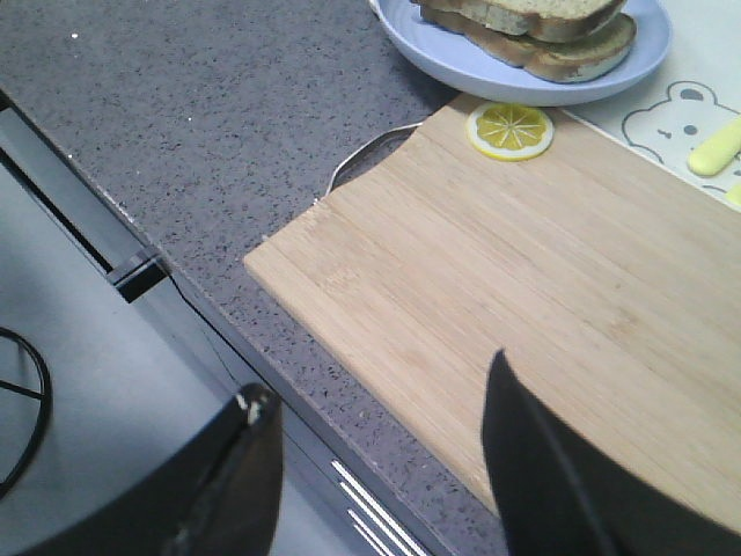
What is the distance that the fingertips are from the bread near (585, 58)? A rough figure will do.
37 cm

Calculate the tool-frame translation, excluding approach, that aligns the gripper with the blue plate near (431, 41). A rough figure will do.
right 4 cm, up 8 cm

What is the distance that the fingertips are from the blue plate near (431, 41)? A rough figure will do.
39 cm

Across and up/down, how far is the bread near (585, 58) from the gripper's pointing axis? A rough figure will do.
right 15 cm, up 6 cm

